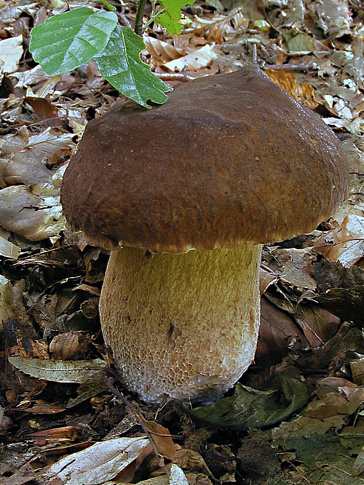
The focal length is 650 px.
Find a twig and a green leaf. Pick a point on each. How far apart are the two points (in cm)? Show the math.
Twig: at (139, 419), depth ≈ 29.9 cm
Green leaf: at (258, 404), depth ≈ 31.7 cm
Difference across the image ≈ 5.7 cm
Depth difference = 31.7 - 29.9 = 1.8 cm
Straight-line distance = sqrt(difference across the image^2 + depth difference^2) = sqrt(5.7^2 + 1.8^2) = 6.0 cm
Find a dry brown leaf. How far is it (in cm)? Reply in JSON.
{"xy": [59, 369], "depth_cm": 32.5}
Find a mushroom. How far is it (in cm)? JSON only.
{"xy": [197, 221], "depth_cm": 25.1}
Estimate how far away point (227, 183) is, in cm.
25.1
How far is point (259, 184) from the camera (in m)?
0.253
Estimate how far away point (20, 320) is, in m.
0.342
